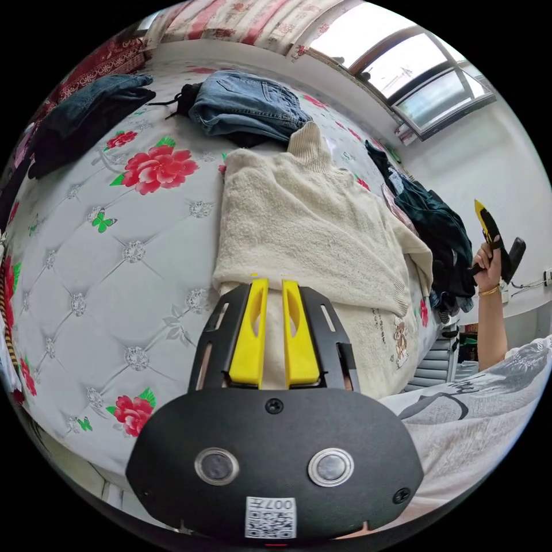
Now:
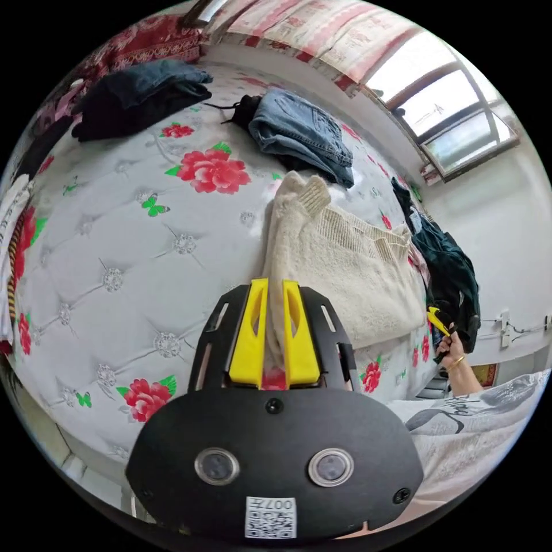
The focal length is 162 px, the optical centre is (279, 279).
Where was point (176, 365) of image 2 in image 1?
[150, 377]
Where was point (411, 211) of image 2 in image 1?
[390, 172]
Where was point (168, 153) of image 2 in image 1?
[113, 164]
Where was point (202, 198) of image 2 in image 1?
[147, 199]
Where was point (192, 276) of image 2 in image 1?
[146, 283]
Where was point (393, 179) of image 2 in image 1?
[366, 142]
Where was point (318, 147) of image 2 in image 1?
[271, 117]
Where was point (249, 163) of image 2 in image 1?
[197, 150]
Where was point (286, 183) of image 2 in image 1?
[233, 160]
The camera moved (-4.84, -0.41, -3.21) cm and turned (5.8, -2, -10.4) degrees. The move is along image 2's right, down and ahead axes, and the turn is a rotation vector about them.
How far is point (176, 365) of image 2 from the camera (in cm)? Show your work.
In image 1: (150, 377)
Lens distortion: too large to triangulate
Depth by eye ≈ 17.5 cm
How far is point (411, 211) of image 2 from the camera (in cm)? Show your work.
In image 1: (390, 172)
Lens distortion: too large to triangulate
Depth by eye ≈ 75.9 cm
